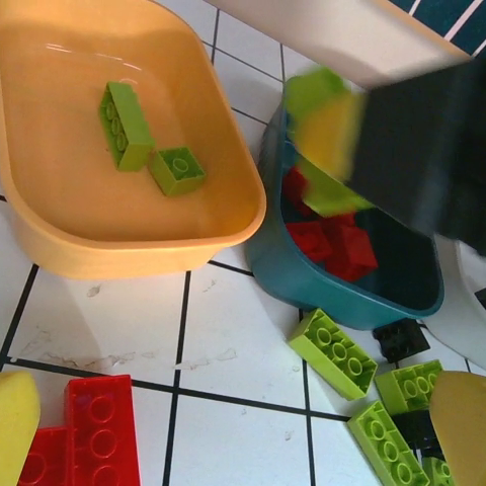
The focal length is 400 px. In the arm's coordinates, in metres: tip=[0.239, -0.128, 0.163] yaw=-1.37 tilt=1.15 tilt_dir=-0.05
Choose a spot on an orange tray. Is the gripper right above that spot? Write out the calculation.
Orange tray: at (59, 244)
Going straight down, the gripper lands at: (97, 459)
Error right in the picture ≈ -0.045 m
Error up in the picture ≈ 0.086 m
Picture right, in the arm's axes = (cos(yaw), sin(yaw)) = (cos(-1.37), sin(-1.37)) = (0.199, -0.980)
Picture up, in the arm's axes = (-sin(yaw), cos(yaw)) = (0.980, 0.199)
Move = error right · picture right + error up · picture up = -0.045 · (0.199, -0.980) + 0.086 · (0.980, 0.199) = (0.075, 0.061) m
Goal = tip + move = (0.239, -0.128) + (0.075, 0.061) = (0.314, -0.067) m
Distance to move = √(0.075² + 0.061²) = 0.097 m
Lined up (within 0.02 m)? 0.097 ≥ 0.02, so no
